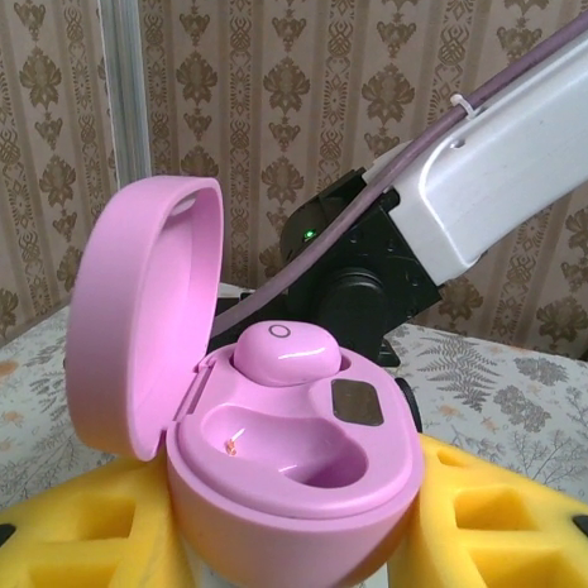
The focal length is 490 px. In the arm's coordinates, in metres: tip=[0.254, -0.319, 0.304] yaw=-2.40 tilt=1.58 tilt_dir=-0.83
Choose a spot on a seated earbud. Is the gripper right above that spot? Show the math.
Seated earbud: pixel (276, 354)
Where the gripper would land: (291, 465)
Error right in the image ≈ -0.004 m
Error up in the image ≈ 0.006 m
Image right, in the arm's axes = (cos(yaw), sin(yaw)) = (cos(-2.40), sin(-2.40)) = (-0.737, -0.675)
Image up, in the arm's axes = (-sin(yaw), cos(yaw)) = (0.675, -0.737)
Move = error right × image right + error up × image up = -0.004 × (-0.737, -0.675) + 0.006 × (0.675, -0.737) = (0.007, -0.002) m
Target = tip + move = (0.254, -0.319) + (0.007, -0.002) = (0.261, -0.321) m
Length of the move = √(0.007² + (-0.002)²) = 0.007 m
Lined up (within 0.02 m)? 0.007 < 0.02, so yes
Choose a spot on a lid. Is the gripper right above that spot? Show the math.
Lid: pixel (124, 259)
Where the gripper would land: (291, 465)
Error right in the image ≈ -0.021 m
Error up in the image ≈ -0.014 m (measured in the arm's xy plane; from this camera angle, the point appears above the landing spot)
Image right, in the arm's axes = (cos(yaw), sin(yaw)) = (cos(-2.40), sin(-2.40)) = (-0.737, -0.675)
Image up, in the arm's axes = (-sin(yaw), cos(yaw)) = (0.675, -0.737)
Move = error right × image right + error up × image up = -0.021 × (-0.737, -0.675) + (-0.014) × (0.675, -0.737) = (0.006, 0.024) m
Target = tip + move = (0.254, -0.319) + (0.006, 0.024) = (0.260, -0.295) m
Length of the move = √(0.006² + 0.024²) = 0.025 m
Lined up (within 0.02 m)? 0.025 ≥ 0.02, so no
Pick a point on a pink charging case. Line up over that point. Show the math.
Pink charging case: pixel (287, 435)
Where the gripper would land: (291, 465)
Error right in the image ≈ -0.001 m
Error up in the image ≈ -0.007 m (measured in the arm's xy plane; from this camera angle, the point appears above the landing spot)
Image right, in the arm's axes = (cos(yaw), sin(yaw)) = (cos(-2.40), sin(-2.40)) = (-0.737, -0.675)
Image up, in the arm's axes = (-sin(yaw), cos(yaw)) = (0.675, -0.737)
Move = error right × image right + error up × image up = -0.001 × (-0.737, -0.675) + (-0.007) × (0.675, -0.737) = (-0.004, 0.006) m
Target = tip + move = (0.254, -0.319) + (-0.004, 0.006) = (0.250, -0.313) m
Length of the move = √((-0.004)² + 0.006²) = 0.007 m
Lined up to begin with (within 0.02 m)? 0.007 < 0.02, so yes
